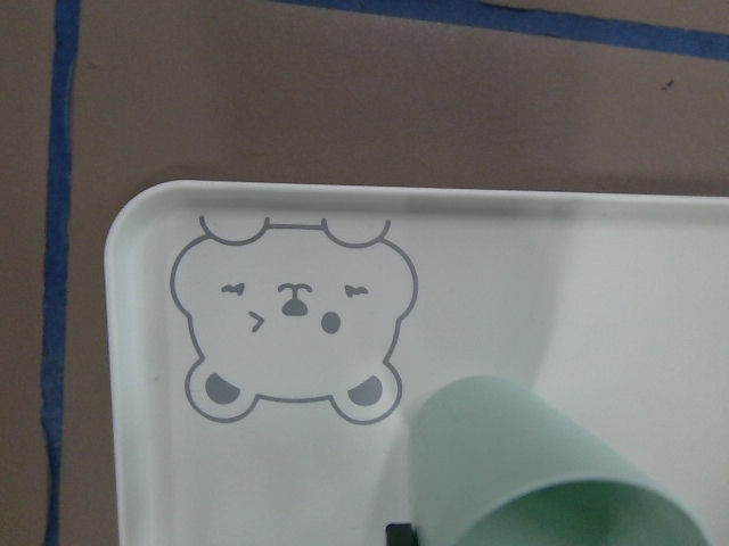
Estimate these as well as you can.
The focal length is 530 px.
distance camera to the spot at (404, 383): 9 inches.
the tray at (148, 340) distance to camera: 9 inches.
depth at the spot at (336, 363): 9 inches.
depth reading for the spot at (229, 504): 9 inches.
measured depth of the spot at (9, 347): 9 inches.
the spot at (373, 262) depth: 9 inches.
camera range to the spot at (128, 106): 8 inches.
